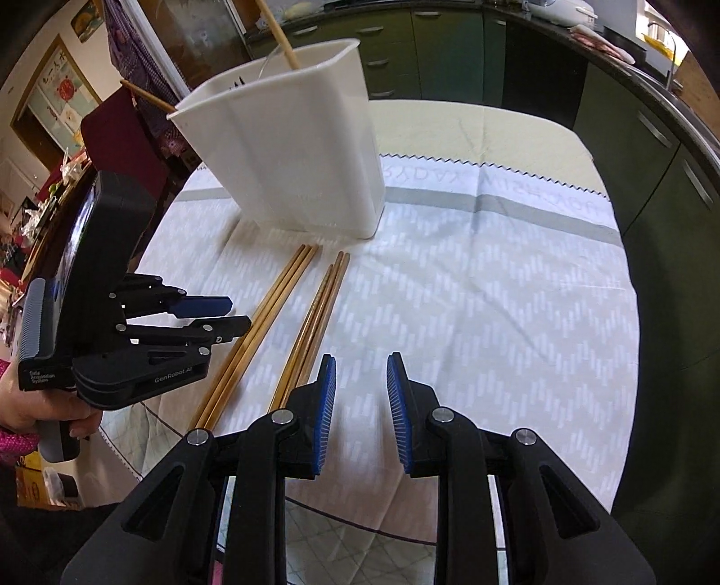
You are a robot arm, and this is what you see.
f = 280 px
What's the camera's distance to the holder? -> 0.170 m
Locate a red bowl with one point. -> red bowl not visible
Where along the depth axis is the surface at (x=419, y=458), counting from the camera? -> 0.065 m
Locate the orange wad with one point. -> orange wad not found
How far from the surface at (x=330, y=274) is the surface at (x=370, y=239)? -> 0.047 m
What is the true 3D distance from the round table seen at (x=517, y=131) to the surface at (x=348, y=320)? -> 0.328 m
